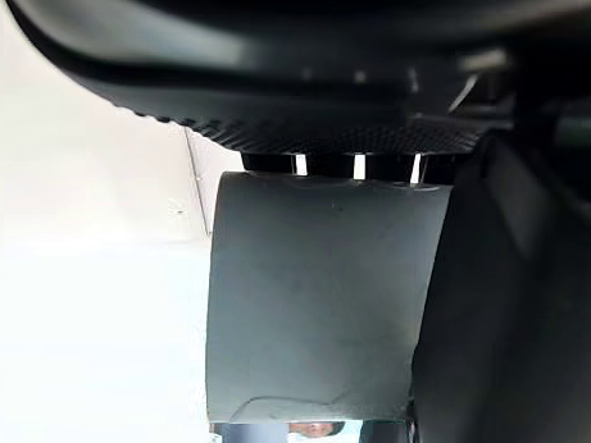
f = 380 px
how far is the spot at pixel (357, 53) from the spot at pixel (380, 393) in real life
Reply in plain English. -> Straight line: 7.6 cm.
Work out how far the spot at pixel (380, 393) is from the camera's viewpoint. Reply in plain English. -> It's 8.9 cm away.
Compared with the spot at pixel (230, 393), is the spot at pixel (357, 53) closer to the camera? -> yes
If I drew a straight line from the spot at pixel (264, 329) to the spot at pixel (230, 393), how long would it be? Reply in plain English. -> That's roughly 1.9 cm.
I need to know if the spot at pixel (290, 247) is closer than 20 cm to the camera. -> yes
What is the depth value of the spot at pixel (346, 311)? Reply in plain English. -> Roughly 9.1 cm.
